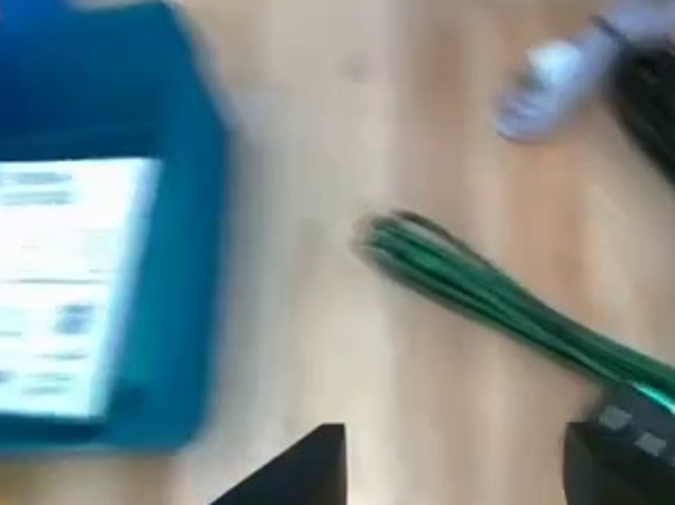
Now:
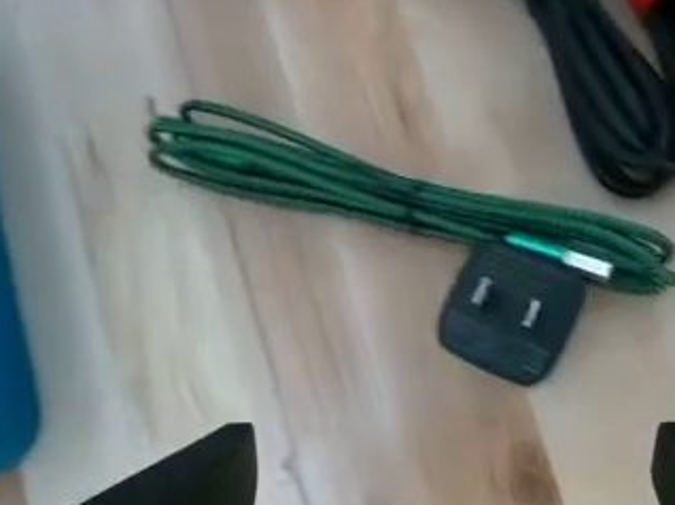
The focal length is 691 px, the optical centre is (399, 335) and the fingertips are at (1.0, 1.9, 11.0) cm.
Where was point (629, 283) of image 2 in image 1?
out of view
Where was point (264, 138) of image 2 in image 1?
[456, 255]
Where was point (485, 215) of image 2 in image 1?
[620, 362]
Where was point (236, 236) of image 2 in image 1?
[410, 325]
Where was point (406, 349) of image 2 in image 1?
[527, 451]
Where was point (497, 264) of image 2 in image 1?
[627, 403]
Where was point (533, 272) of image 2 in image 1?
[649, 417]
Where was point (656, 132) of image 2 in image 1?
out of view
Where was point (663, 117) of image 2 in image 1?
out of view
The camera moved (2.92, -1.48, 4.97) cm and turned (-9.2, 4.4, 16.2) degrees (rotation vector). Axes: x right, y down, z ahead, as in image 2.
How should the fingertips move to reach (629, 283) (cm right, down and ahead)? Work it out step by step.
In image 1: out of view, so can't triangulate
Estimated depth: about 19.1 cm
Right of the camera = (x - centre x) * depth / focal length = (629 - 399) * 19.1 / 691 = 6.4 cm
Down from the camera = (y - centre y) * depth / focal length = (283 - 335) * 19.1 / 691 = -1.4 cm
Offset = (right, down, depth) - fingertips = (6.4, -1.4, 19.1) - (1.0, 1.9, 11.0) = (5.4, -3.3, 8.1) cm
Between the fingers? no
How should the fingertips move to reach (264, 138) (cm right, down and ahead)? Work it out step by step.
In image 1: (456, 255)
Lens distortion: small
With the camera's turn undone = (456, 255) rotated by (9.2, -4.4, -16.2) degrees = (363, 135)
Disparity in x = 363 - 264 = 99 px
Pixels from centre = 363 - 399 = -36 px
Depth = (focal length * move right - pixels from centre * move ahead) / disparity = (691 * 2.92 - (-36) * 4.97) / 99 = (2017.72 - (-178.92)) / 99 = 2196.64 / 99 = 22.2 cm
Right of the camera = (x - centre x) * depth / focal length = (264 - 399) * 22.2 / 691 = -4.3 cm
Down from the camera = (y - centre y) * depth / focal length = (138 - 335) * 22.2 / 691 = -6.3 cm
Offset = (right, down, depth) - fingertips = (-4.3, -6.3, 22.2) - (1.0, 1.9, 11.0) = (-5.3, -8.2, 11.2) cm
Between the fingers? no
